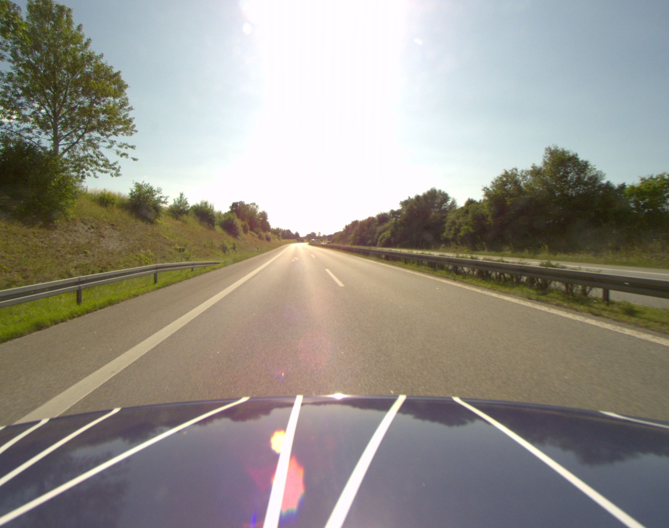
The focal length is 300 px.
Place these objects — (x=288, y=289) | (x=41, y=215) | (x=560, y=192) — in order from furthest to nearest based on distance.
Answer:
(x=560, y=192), (x=41, y=215), (x=288, y=289)

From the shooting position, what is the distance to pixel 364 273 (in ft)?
50.4

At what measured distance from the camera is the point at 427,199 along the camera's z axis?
61587 mm

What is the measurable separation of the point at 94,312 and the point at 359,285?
26.6 feet

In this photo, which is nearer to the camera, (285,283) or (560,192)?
(285,283)

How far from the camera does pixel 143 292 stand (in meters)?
9.43

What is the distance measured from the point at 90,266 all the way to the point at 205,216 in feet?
108

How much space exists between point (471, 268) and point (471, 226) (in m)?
36.2

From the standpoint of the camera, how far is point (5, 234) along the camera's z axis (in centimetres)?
1040

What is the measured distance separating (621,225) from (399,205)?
43.6 metres

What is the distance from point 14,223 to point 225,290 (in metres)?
10.5

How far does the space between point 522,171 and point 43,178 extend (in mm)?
43485

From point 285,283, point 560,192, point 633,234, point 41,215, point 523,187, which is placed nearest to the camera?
point 285,283

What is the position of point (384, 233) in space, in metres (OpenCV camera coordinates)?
(11.95, -7.74, 79.09)

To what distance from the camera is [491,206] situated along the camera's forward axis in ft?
129

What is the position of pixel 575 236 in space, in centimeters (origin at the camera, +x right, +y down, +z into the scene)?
(2175, -265, 3063)

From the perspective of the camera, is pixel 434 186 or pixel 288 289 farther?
pixel 434 186

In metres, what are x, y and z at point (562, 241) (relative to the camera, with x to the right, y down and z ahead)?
(20.99, -2.25, 31.14)

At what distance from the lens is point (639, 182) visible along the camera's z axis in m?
26.0

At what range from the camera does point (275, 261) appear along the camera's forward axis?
23684 mm

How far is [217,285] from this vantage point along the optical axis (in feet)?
37.1

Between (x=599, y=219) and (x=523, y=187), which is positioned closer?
(x=599, y=219)

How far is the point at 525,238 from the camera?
36327 mm
